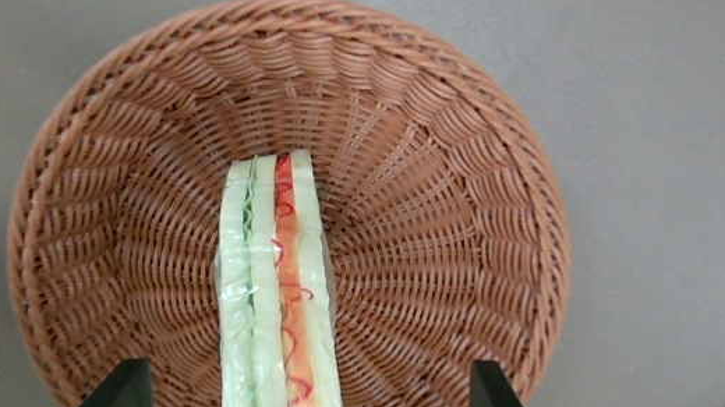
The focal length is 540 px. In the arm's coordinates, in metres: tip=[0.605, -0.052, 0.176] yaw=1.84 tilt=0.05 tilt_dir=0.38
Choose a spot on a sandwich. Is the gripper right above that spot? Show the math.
Sandwich: pixel (276, 314)
Spot straight below the gripper: (327, 257)
Gap right in the picture ≈ -0.021 m
Gap up in the picture ≈ -0.017 m
Picture right, in the arm's axes = (cos(yaw), sin(yaw)) = (cos(1.84), sin(1.84)) = (-0.266, 0.964)
Picture up, in the arm's axes = (-sin(yaw), cos(yaw)) = (-0.964, -0.266)
Move = gap right × picture right + gap up × picture up = -0.021 × (-0.266, 0.964) + (-0.017) × (-0.964, -0.266) = (0.022, -0.016) m
New position = tip + move = (0.605, -0.052) + (0.022, -0.016) = (0.627, -0.068) m
Length of the move = √(0.022² + (-0.016)²) = 0.027 m
Lined up (within 0.02 m)? 0.027 ≥ 0.02, so no
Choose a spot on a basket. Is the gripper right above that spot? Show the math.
Basket: pixel (463, 216)
Spot straight below the gripper: (327, 257)
Gap right in the picture ≈ 0.079 m
Gap up in the picture ≈ 0.004 m
Picture right, in the arm's axes = (cos(yaw), sin(yaw)) = (cos(1.84), sin(1.84)) = (-0.266, 0.964)
Picture up, in the arm's axes = (-sin(yaw), cos(yaw)) = (-0.964, -0.266)
Move = gap right × picture right + gap up × picture up = 0.079 × (-0.266, 0.964) + 0.004 × (-0.964, -0.266) = (-0.025, 0.075) m
New position = tip + move = (0.605, -0.052) + (-0.025, 0.075) = (0.580, 0.023) m
Length of the move = √((-0.025)² + 0.075²) = 0.079 m
Lined up (within 0.02 m)? 0.079 ≥ 0.02, so no
